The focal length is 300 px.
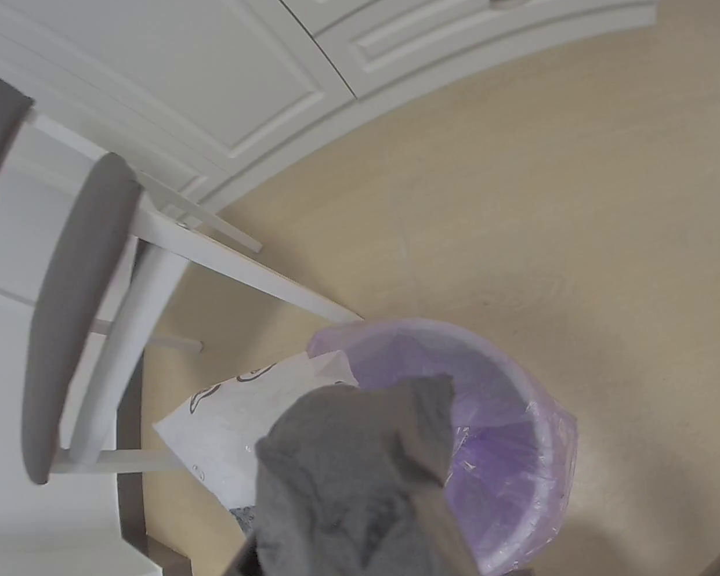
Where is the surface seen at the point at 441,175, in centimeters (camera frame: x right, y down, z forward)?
(16.2, -22.1, 57.6)

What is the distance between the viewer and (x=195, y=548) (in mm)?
552

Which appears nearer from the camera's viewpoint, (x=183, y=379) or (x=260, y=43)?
(x=260, y=43)

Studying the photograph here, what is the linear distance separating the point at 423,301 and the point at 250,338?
0.409 m

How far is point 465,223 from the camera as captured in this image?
1.709 feet

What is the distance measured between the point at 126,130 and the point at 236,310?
0.537 metres

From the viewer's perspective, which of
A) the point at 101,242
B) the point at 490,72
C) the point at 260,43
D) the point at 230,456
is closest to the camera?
the point at 230,456

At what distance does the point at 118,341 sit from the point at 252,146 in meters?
0.636

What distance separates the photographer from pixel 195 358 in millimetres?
758

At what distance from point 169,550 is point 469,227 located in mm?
1123

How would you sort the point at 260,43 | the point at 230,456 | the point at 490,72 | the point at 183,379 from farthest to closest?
the point at 183,379 > the point at 490,72 > the point at 260,43 > the point at 230,456

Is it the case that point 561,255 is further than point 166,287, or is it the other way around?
point 561,255

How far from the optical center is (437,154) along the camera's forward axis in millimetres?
595

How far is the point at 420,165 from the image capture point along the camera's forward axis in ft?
1.983

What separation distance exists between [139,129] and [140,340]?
0.618 meters

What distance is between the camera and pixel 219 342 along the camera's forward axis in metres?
0.726

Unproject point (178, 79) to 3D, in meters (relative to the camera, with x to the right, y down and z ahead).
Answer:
(-0.363, -0.450, 0.495)

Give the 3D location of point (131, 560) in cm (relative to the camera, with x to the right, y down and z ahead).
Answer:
(-58.2, 71.1, 45.7)

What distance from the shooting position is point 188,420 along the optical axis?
0.129 metres

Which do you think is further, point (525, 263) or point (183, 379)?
point (183, 379)

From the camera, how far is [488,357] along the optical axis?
0.224 m

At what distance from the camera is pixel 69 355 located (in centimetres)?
18.5

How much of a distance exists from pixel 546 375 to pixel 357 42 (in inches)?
26.78
